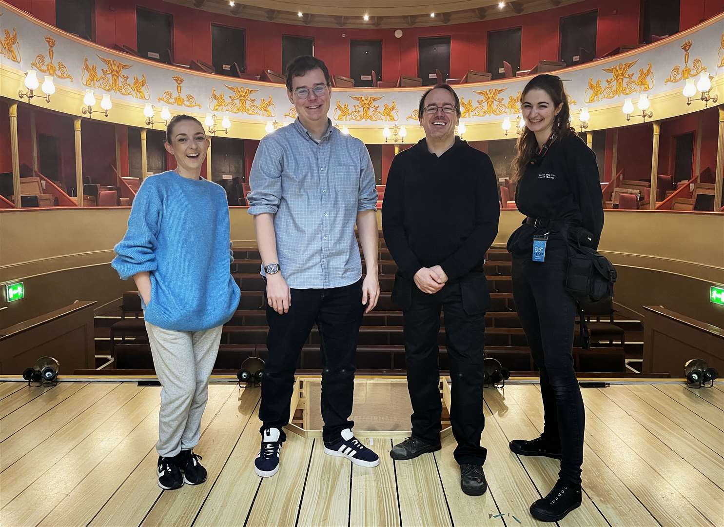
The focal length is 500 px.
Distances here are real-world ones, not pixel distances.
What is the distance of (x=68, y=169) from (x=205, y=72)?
2.73 m

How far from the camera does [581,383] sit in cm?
254

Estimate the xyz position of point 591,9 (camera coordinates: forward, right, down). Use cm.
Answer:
(870, 398, -441)

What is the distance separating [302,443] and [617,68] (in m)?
7.48

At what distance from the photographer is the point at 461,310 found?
67.0 inches

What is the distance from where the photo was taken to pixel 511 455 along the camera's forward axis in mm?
1884

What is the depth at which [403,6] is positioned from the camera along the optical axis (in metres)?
9.23

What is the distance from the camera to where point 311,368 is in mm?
4008

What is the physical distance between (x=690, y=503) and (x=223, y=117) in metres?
8.33

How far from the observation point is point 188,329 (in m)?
1.56

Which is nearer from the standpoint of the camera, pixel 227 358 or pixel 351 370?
pixel 351 370

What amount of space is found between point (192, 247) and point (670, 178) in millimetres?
8473

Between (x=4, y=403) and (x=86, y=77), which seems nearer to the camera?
(x=4, y=403)

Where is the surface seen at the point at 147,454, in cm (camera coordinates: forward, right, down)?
(185, -79, 71)

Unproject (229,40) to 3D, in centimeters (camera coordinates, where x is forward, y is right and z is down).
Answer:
(953, -252, -424)

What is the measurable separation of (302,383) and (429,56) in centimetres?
920

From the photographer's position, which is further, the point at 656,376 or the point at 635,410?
the point at 656,376

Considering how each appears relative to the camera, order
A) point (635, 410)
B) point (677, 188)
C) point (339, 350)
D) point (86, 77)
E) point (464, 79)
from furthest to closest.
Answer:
point (464, 79) → point (677, 188) → point (86, 77) → point (635, 410) → point (339, 350)

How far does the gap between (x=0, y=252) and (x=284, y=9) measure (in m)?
6.51

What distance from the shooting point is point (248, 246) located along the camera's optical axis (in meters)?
7.54

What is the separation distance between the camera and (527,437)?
2025mm

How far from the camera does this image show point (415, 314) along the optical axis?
1772 millimetres

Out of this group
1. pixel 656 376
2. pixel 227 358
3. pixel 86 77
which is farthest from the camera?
pixel 86 77
